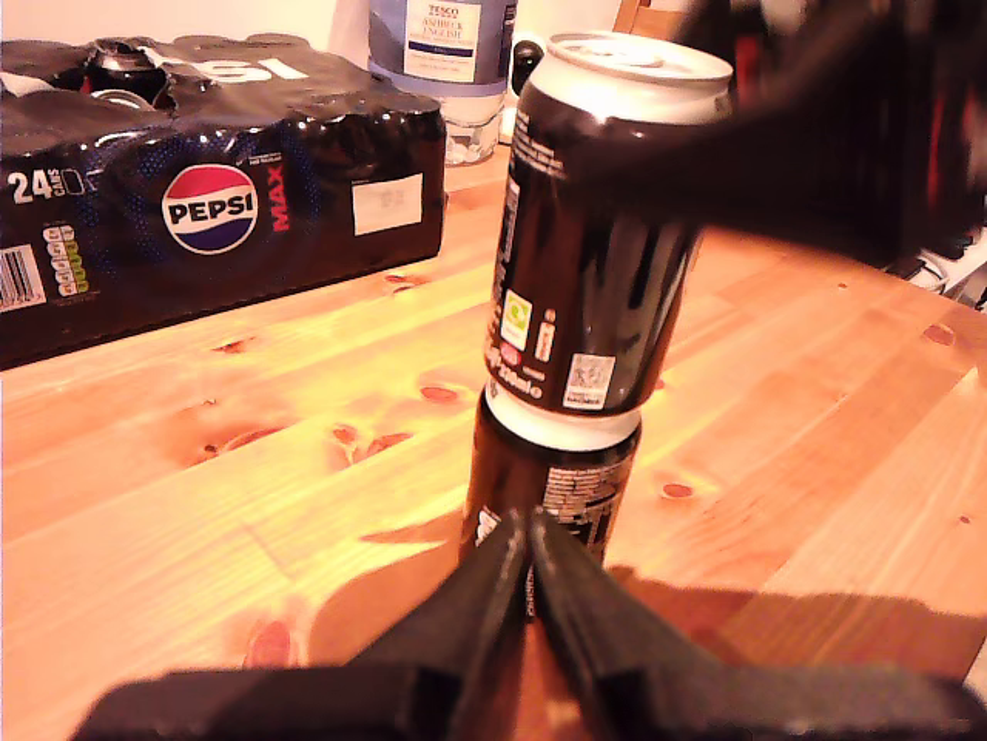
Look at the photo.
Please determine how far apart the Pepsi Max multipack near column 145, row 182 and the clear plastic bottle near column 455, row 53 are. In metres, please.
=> 0.382
